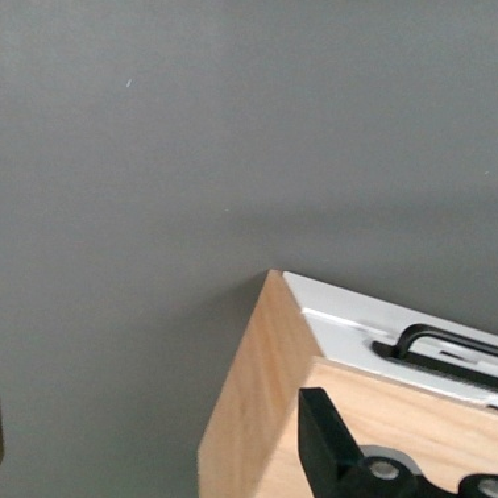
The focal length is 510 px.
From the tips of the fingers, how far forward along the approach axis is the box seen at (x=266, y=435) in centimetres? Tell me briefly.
24.9cm or so.
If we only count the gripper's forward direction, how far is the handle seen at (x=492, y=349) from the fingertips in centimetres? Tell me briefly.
26.8cm along the approach axis.
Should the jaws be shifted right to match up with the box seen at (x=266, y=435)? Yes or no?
yes
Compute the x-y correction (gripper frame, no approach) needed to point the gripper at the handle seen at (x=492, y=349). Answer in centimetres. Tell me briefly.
Go 27.6cm right and 6.5cm down.
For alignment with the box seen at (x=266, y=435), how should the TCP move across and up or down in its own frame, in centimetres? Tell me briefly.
Move 7.9cm right and 13.1cm down.
